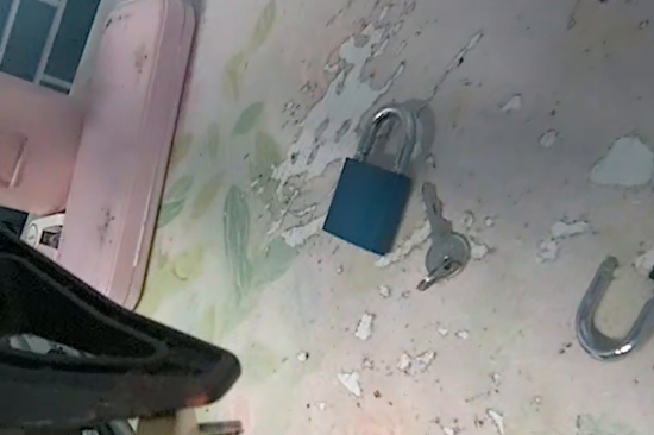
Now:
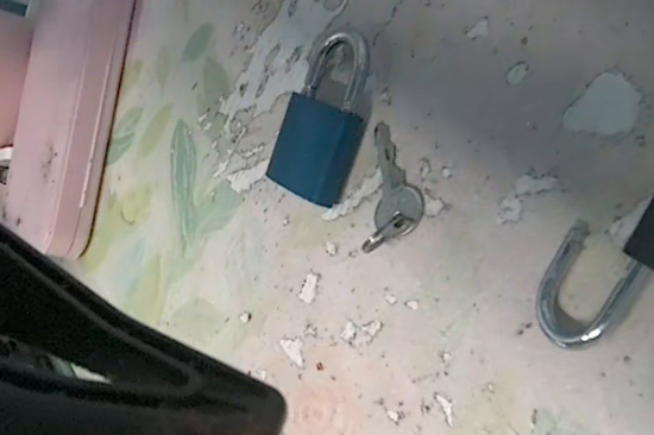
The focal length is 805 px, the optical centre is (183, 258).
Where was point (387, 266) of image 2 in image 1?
[438, 303]
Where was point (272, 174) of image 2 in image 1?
[328, 228]
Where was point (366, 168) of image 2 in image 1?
[415, 220]
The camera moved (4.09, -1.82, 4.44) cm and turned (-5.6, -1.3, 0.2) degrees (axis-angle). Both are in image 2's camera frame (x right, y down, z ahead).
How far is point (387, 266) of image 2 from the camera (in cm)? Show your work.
In image 1: (438, 303)
Lens distortion: small
Corrected for the turn = (438, 303) rotated by (5.6, 1.3, -0.2) degrees = (458, 223)
Parallax in x = 458 - 387 = 71 px
Pixels from centre = 458 - 183 = 275 px
Depth = (focal length * move right - pixels from centre * move ahead) / parallax = (805 * 4.09 - 275 * 4.44) / 71 = (3292.45 - 1221) / 71 = 2071.45 / 71 = 29.2 cm
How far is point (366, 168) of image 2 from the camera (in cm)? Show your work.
In image 1: (415, 220)
Lens distortion: small
Corrected for the turn = (415, 220) rotated by (5.6, 1.3, -0.2) degrees = (437, 139)
Parallax in x = 437 - 366 = 71 px
Pixels from centre = 437 - 183 = 254 px
Depth = (focal length * move right - pixels from centre * move ahead) / parallax = (805 * 4.09 - 254 * 4.44) / 71 = (3292.45 - 1127.76) / 71 = 2164.69 / 71 = 30.5 cm
